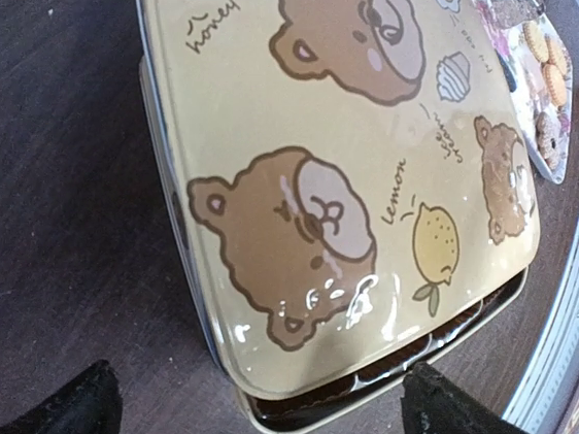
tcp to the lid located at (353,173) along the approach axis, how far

Roughly 4.0 centimetres ahead of the tips.

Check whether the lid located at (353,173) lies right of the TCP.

yes

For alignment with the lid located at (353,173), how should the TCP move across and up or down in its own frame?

Shift 2.9 centimetres right and 5.2 centimetres up.

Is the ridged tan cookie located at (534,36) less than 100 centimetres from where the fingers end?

yes

